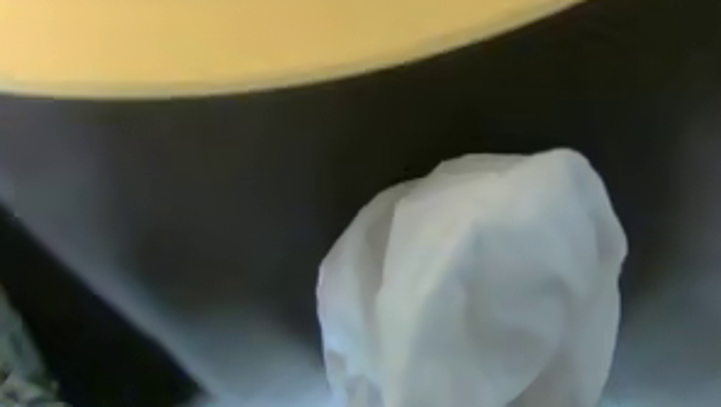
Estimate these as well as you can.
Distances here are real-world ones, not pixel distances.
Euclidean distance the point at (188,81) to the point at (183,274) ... 3.4 cm
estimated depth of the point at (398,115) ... 8.9 cm
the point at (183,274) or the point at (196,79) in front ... the point at (196,79)
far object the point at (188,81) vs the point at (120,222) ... the point at (120,222)
